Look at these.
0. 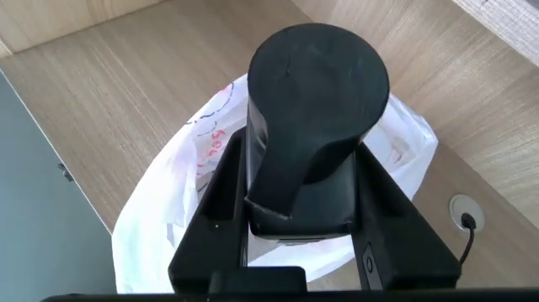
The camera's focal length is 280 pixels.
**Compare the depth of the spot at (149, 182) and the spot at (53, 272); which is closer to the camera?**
The spot at (149, 182)

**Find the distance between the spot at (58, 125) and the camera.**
~30.5 cm

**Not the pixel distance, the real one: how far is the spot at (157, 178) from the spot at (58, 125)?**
~15.2 cm

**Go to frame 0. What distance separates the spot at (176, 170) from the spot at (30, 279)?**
~76.2 cm

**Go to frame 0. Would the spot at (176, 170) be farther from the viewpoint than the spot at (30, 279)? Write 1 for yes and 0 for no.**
0

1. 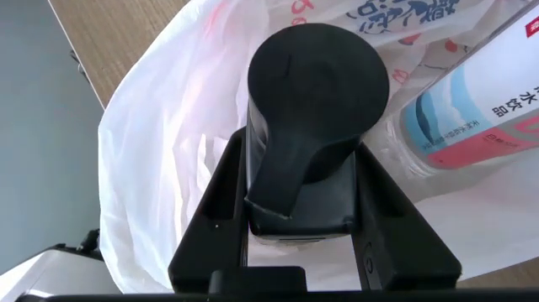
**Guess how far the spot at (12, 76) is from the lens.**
~76.3 cm

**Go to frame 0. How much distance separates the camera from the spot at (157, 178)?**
~25.5 cm

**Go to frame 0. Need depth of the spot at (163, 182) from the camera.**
~25.9 cm

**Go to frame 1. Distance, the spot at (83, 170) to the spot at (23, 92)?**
~29.4 cm

